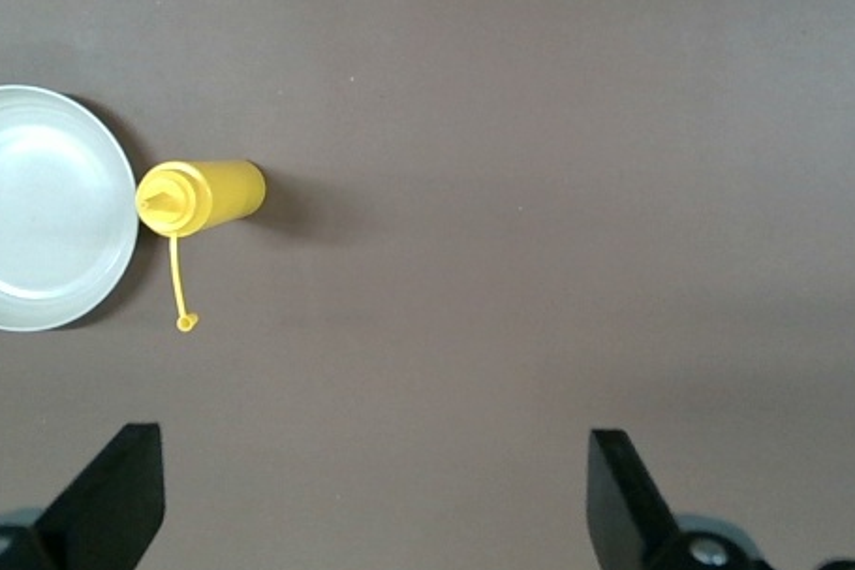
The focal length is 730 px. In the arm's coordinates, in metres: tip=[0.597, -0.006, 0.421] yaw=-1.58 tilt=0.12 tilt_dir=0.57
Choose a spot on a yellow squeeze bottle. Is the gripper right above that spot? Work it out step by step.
Yellow squeeze bottle: pixel (185, 196)
Where the gripper would land: (445, 244)
Offset right in the picture: about -0.153 m
Offset up in the picture: about 0.046 m
Picture right, in the arm's axes = (cos(yaw), sin(yaw)) = (cos(-1.58), sin(-1.58)) = (-0.009, -1.000)
Picture up, in the arm's axes = (-sin(yaw), cos(yaw)) = (1.000, -0.009)
Move = offset right * picture right + offset up * picture up = -0.153 * (-0.009, -1.000) + 0.046 * (1.000, -0.009) = (0.047, 0.153) m
New position = tip + move = (0.597, -0.006) + (0.047, 0.153) = (0.644, 0.147) m
Distance to move = sqrt(0.047^2 + 0.153^2) = 0.160 m
Lined up (within 0.02 m)? 0.160 >= 0.02, so no
